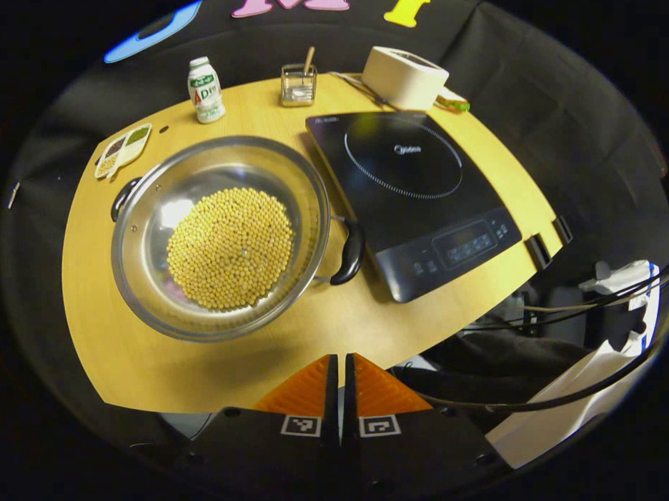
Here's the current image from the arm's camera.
Would point (279, 120) be farther from the viewpoint than the induction cooktop at (410, 198)? Yes.
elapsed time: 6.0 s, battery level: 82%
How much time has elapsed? The elapsed time is 6.0 s.
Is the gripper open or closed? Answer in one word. Closed
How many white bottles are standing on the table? Just one
From where this photo was taken, how far away is point (359, 223)? Measure in cm. No need to be exact. 26 cm.
Let me know the depth of the pot at (221, 237). Measure in cm. No need to be exact. 27 cm.
Please determine whether point (193, 164) is closer to the camera than point (457, 105). Yes.
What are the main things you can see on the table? There is a metal pan of round yellow beads or beans, a black cooktop, a small white bottle, a clear square container, a divided tray and a white box-shaped object.
